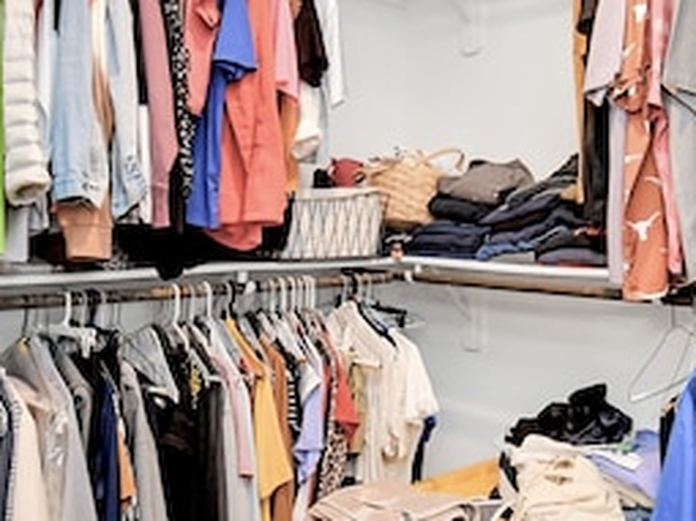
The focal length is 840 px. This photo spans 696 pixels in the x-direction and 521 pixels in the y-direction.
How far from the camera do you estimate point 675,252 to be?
5.84 feet

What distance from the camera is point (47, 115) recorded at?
1.80m

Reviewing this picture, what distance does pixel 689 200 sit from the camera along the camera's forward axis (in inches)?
68.9

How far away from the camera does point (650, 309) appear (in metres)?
2.32

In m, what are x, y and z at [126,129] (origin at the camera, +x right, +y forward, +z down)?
(-0.48, 1.89, -0.29)

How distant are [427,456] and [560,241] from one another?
119 centimetres

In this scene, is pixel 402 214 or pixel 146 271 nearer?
pixel 146 271

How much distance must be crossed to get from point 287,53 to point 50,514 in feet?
3.98

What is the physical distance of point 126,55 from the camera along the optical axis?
1.91 m

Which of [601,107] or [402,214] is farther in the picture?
[402,214]

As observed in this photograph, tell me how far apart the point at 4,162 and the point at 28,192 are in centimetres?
8

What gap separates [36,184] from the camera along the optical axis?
5.74ft

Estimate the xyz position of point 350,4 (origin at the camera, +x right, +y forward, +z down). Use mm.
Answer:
(18, 2971, -918)

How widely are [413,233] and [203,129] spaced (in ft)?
2.65

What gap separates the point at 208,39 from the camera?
6.80 feet

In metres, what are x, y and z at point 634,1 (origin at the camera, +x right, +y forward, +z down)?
(0.66, 1.83, -0.59)

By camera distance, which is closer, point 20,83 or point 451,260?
point 20,83

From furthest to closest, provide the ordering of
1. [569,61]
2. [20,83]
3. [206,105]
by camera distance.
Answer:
[569,61], [206,105], [20,83]

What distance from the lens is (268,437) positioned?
2.18 metres

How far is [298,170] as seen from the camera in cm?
249

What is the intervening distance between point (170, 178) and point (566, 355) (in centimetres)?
134

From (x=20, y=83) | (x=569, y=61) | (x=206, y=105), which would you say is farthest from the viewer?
(x=569, y=61)

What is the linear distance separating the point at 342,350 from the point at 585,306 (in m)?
0.75
